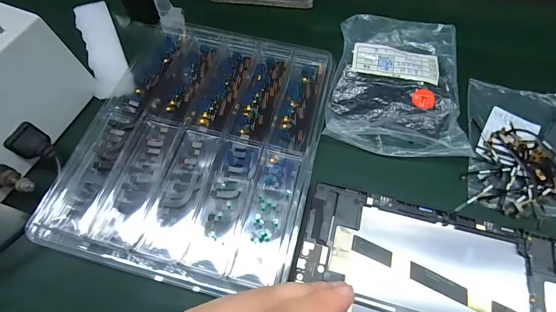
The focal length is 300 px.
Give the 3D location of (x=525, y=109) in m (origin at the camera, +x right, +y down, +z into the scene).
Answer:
(0.276, -0.052, 0.333)

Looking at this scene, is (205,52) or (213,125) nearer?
(213,125)

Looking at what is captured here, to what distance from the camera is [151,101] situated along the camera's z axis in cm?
32.9

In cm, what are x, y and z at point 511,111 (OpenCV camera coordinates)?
(26.1, -4.9, 33.3)

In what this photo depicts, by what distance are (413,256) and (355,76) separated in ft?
1.921

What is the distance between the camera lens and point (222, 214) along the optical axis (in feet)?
0.910

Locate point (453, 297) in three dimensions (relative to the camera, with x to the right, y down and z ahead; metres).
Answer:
(0.136, 0.109, 0.236)

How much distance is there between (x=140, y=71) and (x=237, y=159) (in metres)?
0.161

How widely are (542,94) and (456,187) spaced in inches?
6.57

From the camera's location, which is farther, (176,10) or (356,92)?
(176,10)

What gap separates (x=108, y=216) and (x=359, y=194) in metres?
0.229

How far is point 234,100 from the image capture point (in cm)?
33.2

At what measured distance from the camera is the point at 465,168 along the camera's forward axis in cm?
30.8

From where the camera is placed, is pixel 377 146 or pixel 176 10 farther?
pixel 176 10

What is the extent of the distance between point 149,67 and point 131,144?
0.103m

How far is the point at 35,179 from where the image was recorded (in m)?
0.331

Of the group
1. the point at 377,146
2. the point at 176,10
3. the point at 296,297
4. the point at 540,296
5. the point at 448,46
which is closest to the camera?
the point at 296,297

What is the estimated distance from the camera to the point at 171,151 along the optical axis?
0.301 m

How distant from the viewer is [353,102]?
13.25 inches

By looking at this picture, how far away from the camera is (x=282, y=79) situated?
346 mm

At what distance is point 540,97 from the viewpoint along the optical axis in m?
0.340

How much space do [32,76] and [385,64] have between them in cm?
36.0

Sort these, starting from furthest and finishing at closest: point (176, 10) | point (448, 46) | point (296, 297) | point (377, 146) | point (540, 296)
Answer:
point (176, 10) → point (448, 46) → point (377, 146) → point (540, 296) → point (296, 297)
